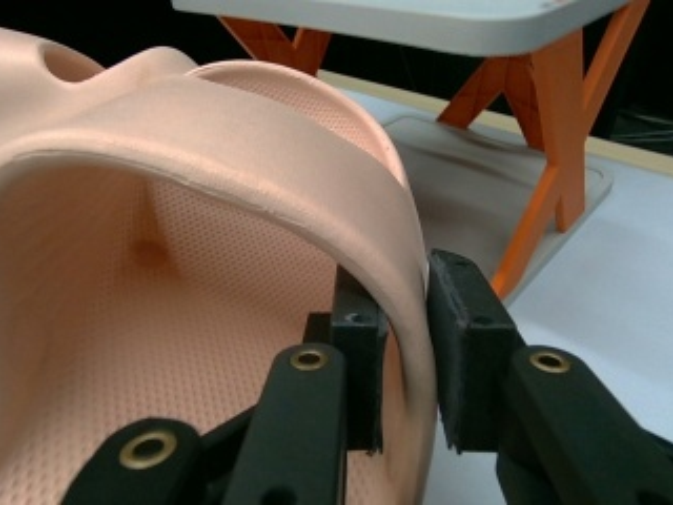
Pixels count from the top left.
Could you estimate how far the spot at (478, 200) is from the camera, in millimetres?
371
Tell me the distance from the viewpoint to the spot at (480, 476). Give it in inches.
8.1
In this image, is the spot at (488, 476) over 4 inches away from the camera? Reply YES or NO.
YES
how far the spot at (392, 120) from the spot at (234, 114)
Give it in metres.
0.441
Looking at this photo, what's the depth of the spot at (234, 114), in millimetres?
88
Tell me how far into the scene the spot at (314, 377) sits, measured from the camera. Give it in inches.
2.5
